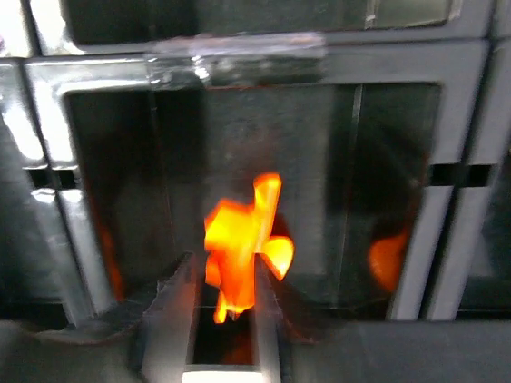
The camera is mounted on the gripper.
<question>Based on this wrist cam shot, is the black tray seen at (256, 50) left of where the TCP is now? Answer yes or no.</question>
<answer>no</answer>
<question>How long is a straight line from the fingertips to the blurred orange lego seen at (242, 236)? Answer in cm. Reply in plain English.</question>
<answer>From the end effector fingertips to the blurred orange lego seen at (242, 236) it is 1.3 cm.</answer>
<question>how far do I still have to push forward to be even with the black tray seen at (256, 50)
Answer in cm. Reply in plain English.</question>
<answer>The forward offset of the black tray seen at (256, 50) from the gripper's fingertips along the gripper's pointing direction is 0.9 cm.</answer>
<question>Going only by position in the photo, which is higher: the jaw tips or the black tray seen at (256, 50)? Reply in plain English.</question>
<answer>In the photo, the black tray seen at (256, 50) appears higher than the jaw tips.</answer>
